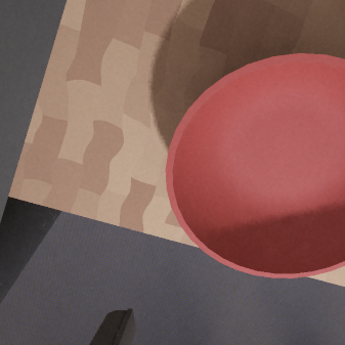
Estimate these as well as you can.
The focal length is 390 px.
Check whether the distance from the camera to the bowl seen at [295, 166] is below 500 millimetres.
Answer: Yep.
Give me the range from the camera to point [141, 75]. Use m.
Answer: Looks like 0.183 metres.
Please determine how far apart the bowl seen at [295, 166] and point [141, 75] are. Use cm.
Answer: About 8.6 centimetres.
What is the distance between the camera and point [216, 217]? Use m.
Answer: I'd estimate 0.197 metres.
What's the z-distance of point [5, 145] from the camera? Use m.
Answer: That's 0.212 metres.
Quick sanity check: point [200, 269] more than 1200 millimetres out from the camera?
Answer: Yep.
